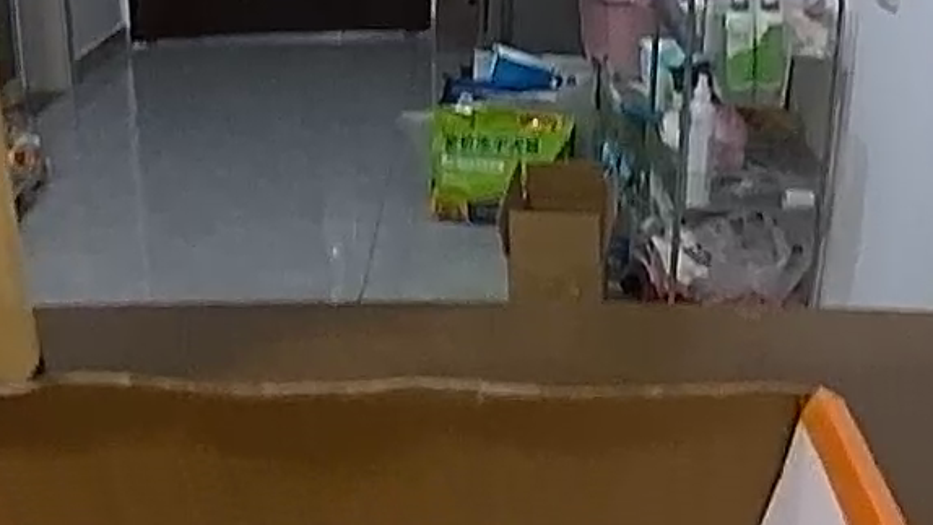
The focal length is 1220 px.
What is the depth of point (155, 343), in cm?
43.8
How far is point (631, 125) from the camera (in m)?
2.298
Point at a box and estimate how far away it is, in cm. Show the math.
Position in the image: (559, 207)
Opposite edges: (501, 230), (611, 230)
Span in the image = 611 - 501 = 110 px
True span: about 18.5 cm
Distance from the camera = focal length * true span / span in the image = 1220 * 18.5 / 110 = 205.2 cm
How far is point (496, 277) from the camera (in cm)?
251.5
